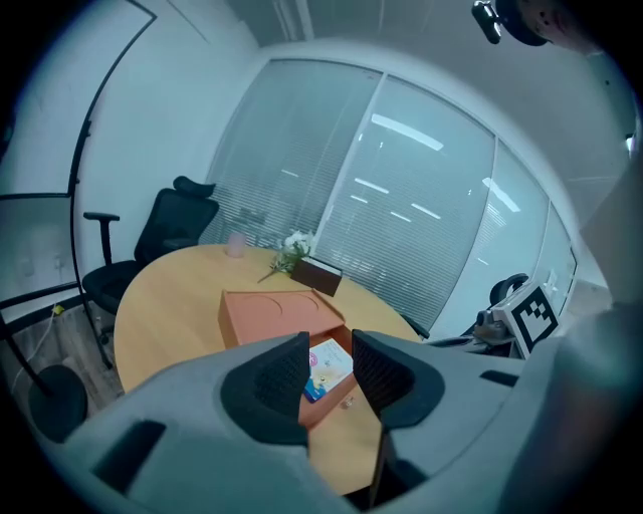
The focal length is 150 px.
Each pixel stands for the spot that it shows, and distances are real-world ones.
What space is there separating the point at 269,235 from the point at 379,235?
2.461ft

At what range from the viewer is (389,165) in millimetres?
869

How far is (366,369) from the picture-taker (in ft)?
0.282

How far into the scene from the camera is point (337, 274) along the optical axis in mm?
600

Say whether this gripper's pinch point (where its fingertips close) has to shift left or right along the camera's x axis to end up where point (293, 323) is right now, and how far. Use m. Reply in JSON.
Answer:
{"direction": "left", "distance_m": 0.068}

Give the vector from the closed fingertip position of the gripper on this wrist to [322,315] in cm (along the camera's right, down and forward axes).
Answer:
(-1.5, 8.1, 22.7)

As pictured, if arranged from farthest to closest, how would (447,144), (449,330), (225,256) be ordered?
(449,330), (447,144), (225,256)

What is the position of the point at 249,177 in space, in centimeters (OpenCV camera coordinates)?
(-55.6, -59.4, 97.6)

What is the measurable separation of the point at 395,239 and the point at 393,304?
0.469m

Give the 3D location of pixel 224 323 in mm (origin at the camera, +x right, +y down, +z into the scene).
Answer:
(-181, 119, 232)

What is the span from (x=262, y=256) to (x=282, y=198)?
0.479m

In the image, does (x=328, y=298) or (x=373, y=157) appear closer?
(x=328, y=298)

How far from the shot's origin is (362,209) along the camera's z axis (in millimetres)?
940

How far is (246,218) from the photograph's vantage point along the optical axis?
103.1 centimetres

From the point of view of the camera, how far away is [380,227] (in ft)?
3.109

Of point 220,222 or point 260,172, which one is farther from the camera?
point 220,222

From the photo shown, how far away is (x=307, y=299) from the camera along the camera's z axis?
0.382 metres

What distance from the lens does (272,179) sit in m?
0.964

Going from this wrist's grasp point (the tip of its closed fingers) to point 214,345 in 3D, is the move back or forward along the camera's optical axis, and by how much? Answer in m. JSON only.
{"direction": "forward", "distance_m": 0.107}

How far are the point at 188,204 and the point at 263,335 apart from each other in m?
1.155

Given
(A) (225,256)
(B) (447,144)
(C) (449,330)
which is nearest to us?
(A) (225,256)

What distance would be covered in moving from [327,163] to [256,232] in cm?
68.8

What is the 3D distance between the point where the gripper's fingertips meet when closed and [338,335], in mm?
275

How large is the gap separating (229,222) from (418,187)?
1389mm

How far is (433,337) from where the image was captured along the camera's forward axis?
1.020 m

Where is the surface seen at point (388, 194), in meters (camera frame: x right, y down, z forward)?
(0.409, -0.413, 0.904)
